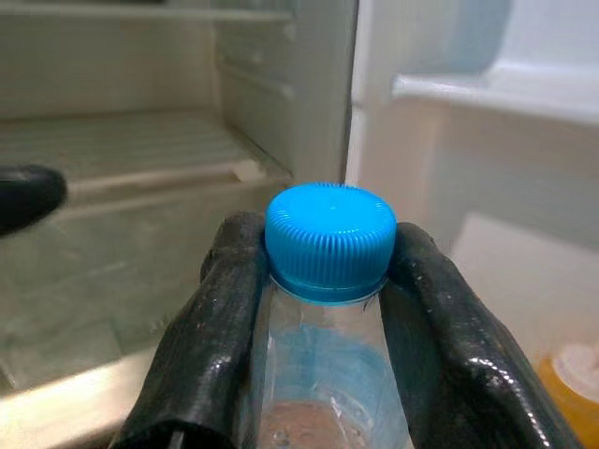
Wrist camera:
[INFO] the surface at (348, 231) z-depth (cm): 7.7
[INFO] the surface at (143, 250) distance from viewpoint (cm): 43.0
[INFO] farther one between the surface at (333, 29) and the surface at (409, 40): surface at (333, 29)
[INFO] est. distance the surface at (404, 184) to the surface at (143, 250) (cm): 31.0
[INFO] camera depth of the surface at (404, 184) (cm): 25.7
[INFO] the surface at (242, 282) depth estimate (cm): 6.8
